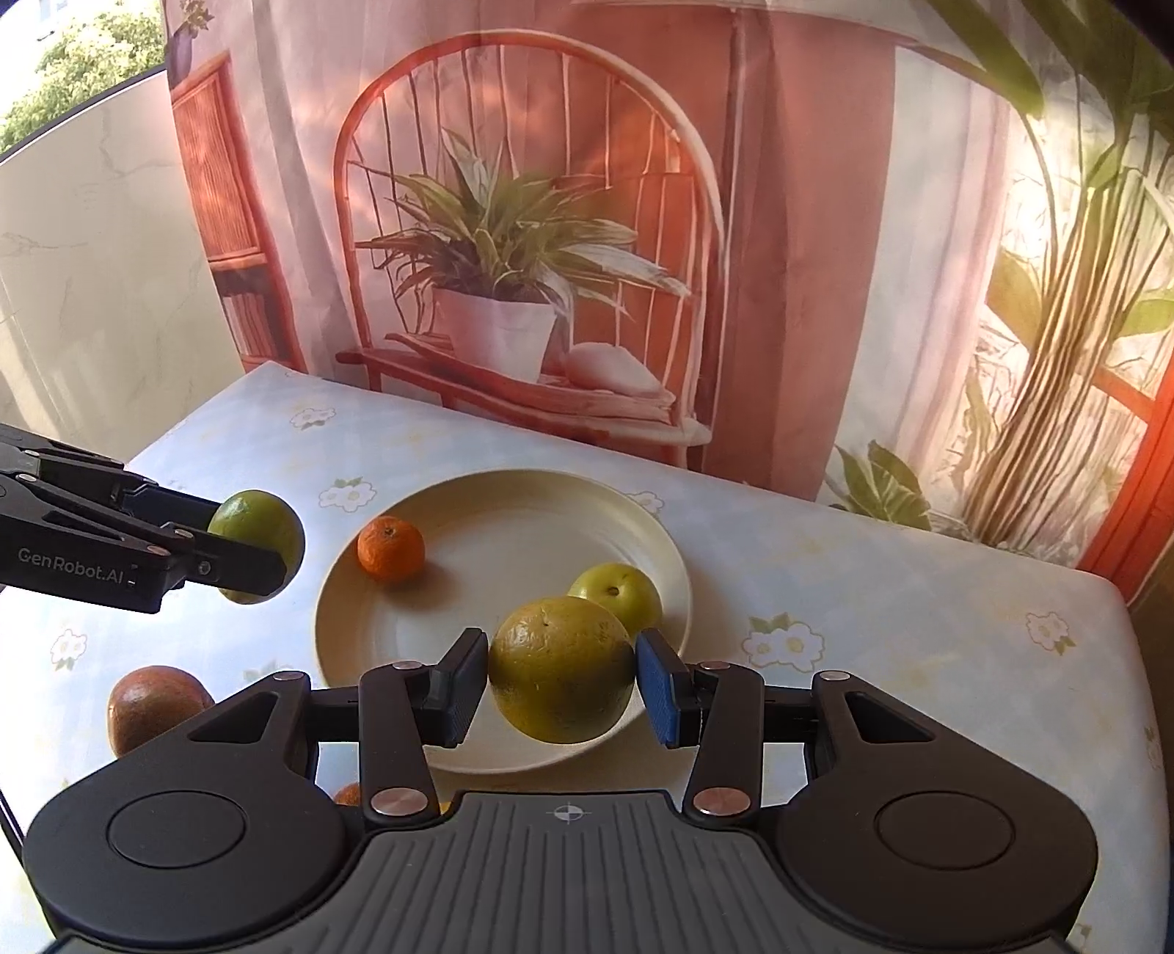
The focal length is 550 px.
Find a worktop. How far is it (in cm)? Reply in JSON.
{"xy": [881, 580], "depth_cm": 29.5}
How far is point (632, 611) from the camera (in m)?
0.24
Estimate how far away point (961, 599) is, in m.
0.28
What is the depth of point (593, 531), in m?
0.33
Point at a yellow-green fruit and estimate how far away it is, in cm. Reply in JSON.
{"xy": [562, 668], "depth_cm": 12.5}
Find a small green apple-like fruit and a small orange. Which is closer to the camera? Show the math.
Small green apple-like fruit: at (617, 591), depth ≈ 24.8 cm
Small orange: at (391, 549), depth ≈ 29.2 cm
Compare the depths: 24.8 < 29.2
Closer: small green apple-like fruit
